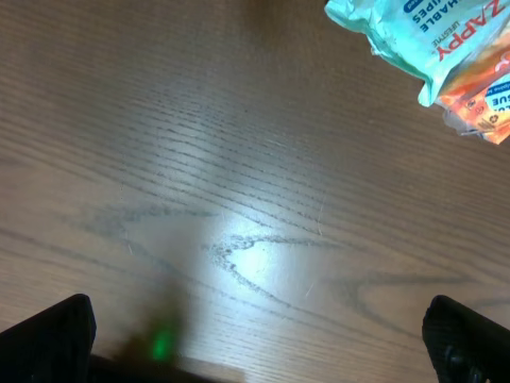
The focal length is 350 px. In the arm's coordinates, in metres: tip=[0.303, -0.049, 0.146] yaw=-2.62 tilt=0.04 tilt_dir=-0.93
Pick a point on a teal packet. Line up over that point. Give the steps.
Teal packet: pixel (426, 33)
Where the gripper would land: (259, 147)
Error right in the image ~ 0.084 m
Error up in the image ~ 0.073 m
Image right, in the arm's axes = (cos(yaw), sin(yaw)) = (cos(-2.62), sin(-2.62)) = (-0.867, -0.498)
Image up, in the arm's axes = (-sin(yaw), cos(yaw)) = (0.498, -0.867)
Move = error right * image right + error up * image up = 0.084 * (-0.867, -0.498) + 0.073 * (0.498, -0.867) = (-0.036, -0.105) m
New position = tip + move = (0.303, -0.049) + (-0.036, -0.105) = (0.267, -0.154) m
Distance to move = sqrt((-0.036)**2 + (-0.105)**2) = 0.111 m
Lined up to begin with (within 0.02 m)? 0.111 >= 0.02, so no
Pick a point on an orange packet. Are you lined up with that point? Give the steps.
Orange packet: pixel (496, 90)
Where the gripper would land: (259, 147)
Error right in the image ~ 0.131 m
Error up in the image ~ 0.045 m
Image right, in the arm's axes = (cos(yaw), sin(yaw)) = (cos(-2.62), sin(-2.62)) = (-0.867, -0.498)
Image up, in the arm's axes = (-sin(yaw), cos(yaw)) = (0.498, -0.867)
Move = error right * image right + error up * image up = 0.131 * (-0.867, -0.498) + 0.045 * (0.498, -0.867) = (-0.091, -0.104) m
New position = tip + move = (0.303, -0.049) + (-0.091, -0.104) = (0.212, -0.153) m
Distance to move = sqrt((-0.091)**2 + (-0.104)**2) = 0.138 m
Lined up (within 0.02 m)? 0.138 >= 0.02, so no
